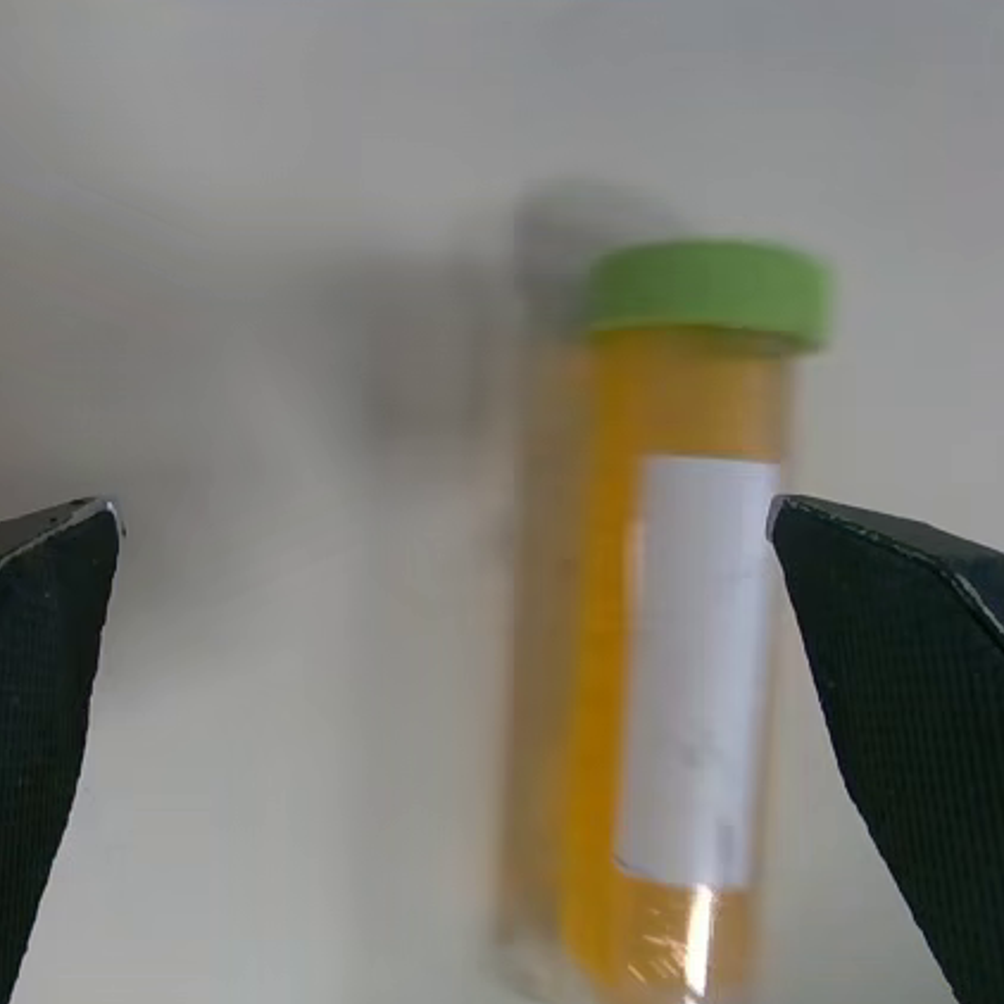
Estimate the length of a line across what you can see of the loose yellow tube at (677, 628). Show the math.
Actual span ≈ 2.6 cm
Opposite edges: (577, 622), (767, 634)
Span in pixels = sqrt((767 - 577)^2 + (634 - 622)^2) = 190 px
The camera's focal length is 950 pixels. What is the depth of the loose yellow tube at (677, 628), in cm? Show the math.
Depth = focal length * actual span / span in pixels = 950 * 2.6 / 190 = 13.0 cm
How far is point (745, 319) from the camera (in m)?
0.13
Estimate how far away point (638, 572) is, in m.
0.13
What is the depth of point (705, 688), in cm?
12.7
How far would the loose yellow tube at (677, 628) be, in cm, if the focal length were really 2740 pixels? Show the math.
Depth = focal length * actual span / span in pixels = 2740 * 2.6 / 190 = 37.5 cm
